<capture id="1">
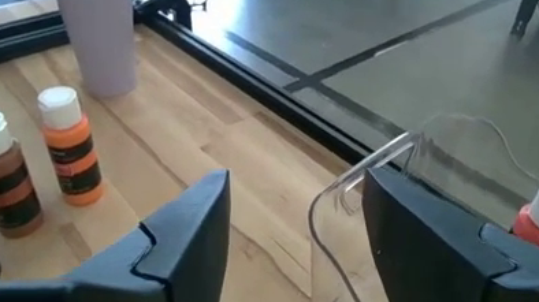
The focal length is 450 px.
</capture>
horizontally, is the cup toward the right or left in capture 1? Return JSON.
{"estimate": "left"}
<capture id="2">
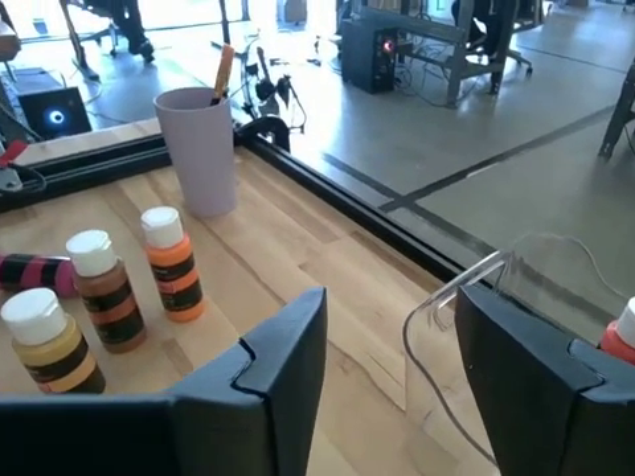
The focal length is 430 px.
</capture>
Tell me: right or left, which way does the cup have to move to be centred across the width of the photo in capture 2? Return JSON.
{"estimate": "right"}
